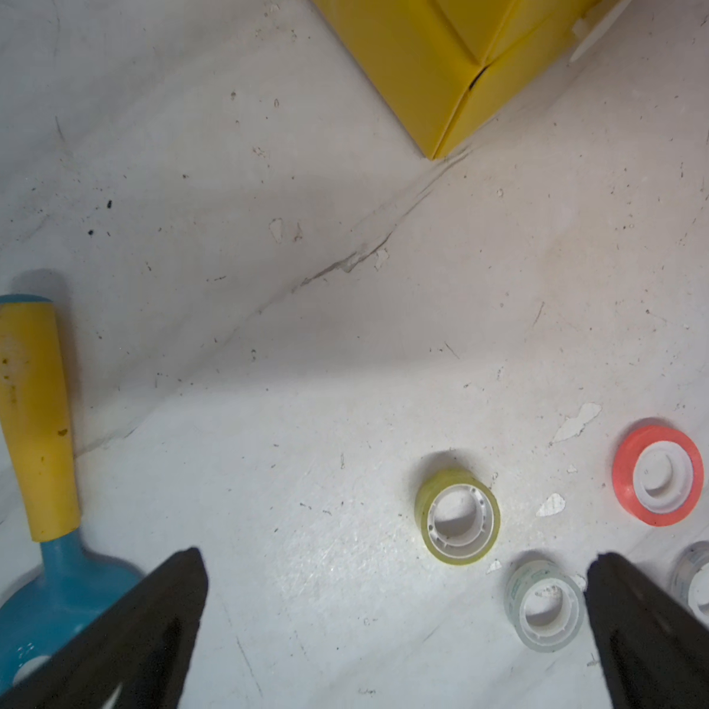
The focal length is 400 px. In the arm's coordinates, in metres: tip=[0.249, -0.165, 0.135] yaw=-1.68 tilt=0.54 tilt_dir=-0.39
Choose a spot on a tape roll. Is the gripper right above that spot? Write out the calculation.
Tape roll: pixel (455, 503)
Going straight down, the gripper lands at: (365, 462)
Offset right in the image ≈ 0.050 m
Offset up in the image ≈ -0.024 m
Image right, in the arm's axes = (cos(yaw), sin(yaw)) = (cos(-1.68), sin(-1.68)) = (-0.109, -0.994)
Image up, in the arm's axes = (-sin(yaw), cos(yaw)) = (0.994, -0.109)
Move = offset right × image right + offset up × image up = 0.050 × (-0.109, -0.994) + (-0.024) × (0.994, -0.109) = (-0.029, -0.047) m
New position = tip + move = (0.249, -0.165) + (-0.029, -0.047) = (0.220, -0.212) m
Distance to move = √((-0.029)² + (-0.047)²) = 0.055 m
Lined up (within 0.02 m)? 0.055 ≥ 0.02, so no
